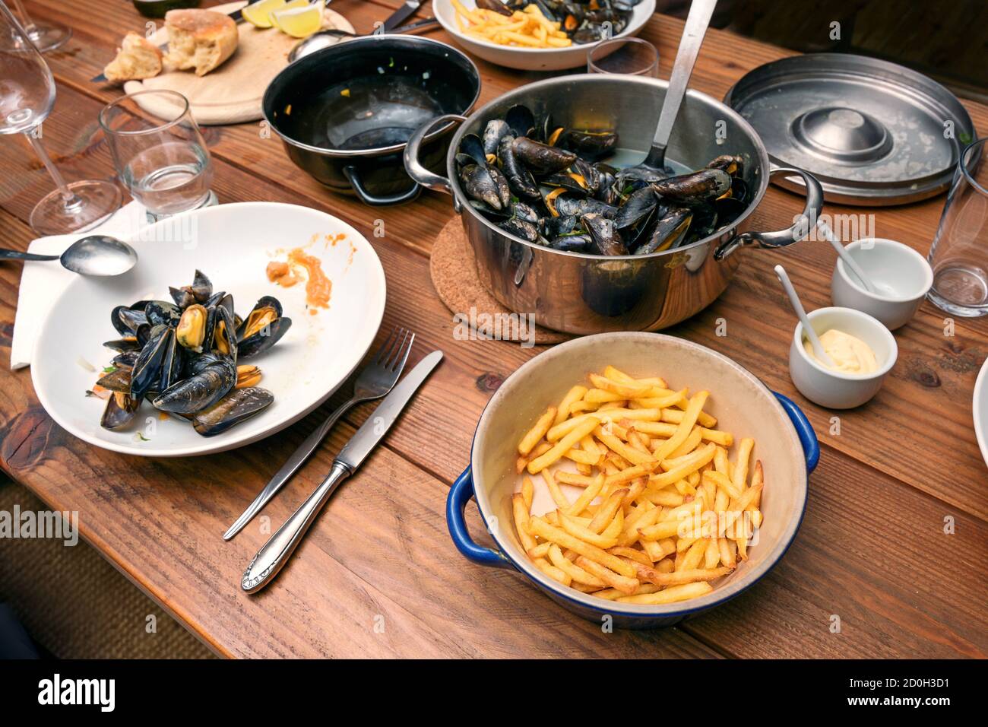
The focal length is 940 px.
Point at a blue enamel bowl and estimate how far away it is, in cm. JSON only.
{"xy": [681, 371], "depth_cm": 66.2}
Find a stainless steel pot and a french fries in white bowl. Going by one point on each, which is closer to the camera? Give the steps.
Stainless steel pot: pixel (618, 276), depth: about 67.6 cm
French fries in white bowl: pixel (636, 477), depth: about 60.8 cm
Comparison: 60.8 < 67.6
Closer: french fries in white bowl
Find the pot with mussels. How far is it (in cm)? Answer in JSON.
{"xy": [603, 204], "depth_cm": 74.1}
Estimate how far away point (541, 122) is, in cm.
83.0
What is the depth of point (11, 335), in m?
0.800
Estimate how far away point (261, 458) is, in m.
0.701
